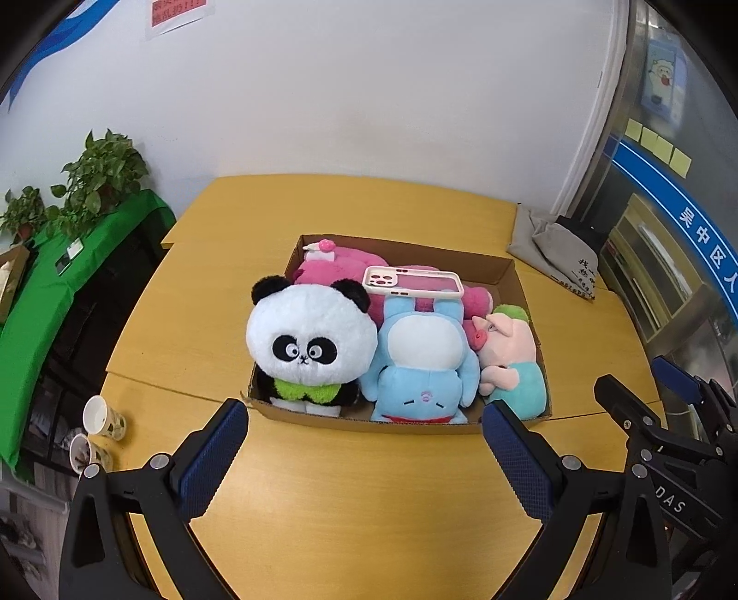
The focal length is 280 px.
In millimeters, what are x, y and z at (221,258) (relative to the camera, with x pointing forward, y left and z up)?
(610, 346, 142)

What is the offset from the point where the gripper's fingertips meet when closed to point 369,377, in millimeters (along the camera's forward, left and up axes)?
(266, -6, -50)

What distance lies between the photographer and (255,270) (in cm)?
59.2

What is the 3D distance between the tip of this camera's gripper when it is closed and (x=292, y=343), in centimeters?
20.7

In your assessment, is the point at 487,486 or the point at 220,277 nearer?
the point at 487,486

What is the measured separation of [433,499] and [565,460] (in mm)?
358

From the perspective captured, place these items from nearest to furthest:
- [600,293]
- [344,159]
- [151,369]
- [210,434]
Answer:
[210,434], [151,369], [600,293], [344,159]

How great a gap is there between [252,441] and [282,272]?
35.7 cm

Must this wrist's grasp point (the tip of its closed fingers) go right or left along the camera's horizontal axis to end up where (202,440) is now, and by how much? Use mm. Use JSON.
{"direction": "left", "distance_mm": 56}

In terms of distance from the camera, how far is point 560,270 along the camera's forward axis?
0.650 meters

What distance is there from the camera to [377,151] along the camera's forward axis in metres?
0.814

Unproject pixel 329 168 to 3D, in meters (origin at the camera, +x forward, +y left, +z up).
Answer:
(0.870, 0.122, 0.510)

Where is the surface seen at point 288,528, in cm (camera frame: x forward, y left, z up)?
(30.7, 10.7, -29.6)

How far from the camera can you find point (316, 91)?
2.120 ft

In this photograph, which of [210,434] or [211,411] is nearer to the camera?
[210,434]

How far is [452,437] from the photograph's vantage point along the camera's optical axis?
0.406 meters

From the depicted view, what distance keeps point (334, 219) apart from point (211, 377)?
503 mm

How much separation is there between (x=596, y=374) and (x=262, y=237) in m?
0.879

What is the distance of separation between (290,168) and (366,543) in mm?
1041

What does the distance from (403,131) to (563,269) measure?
63.6 centimetres

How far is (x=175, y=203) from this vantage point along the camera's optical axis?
951 mm

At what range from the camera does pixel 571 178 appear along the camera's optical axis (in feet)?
2.515

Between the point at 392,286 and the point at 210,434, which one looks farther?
the point at 392,286

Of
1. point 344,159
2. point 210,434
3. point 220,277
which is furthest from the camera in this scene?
point 344,159

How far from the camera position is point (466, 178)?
863mm

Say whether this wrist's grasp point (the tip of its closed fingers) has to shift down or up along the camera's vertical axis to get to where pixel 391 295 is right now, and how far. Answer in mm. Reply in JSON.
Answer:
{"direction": "up", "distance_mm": 67}

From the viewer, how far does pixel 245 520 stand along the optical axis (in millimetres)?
303
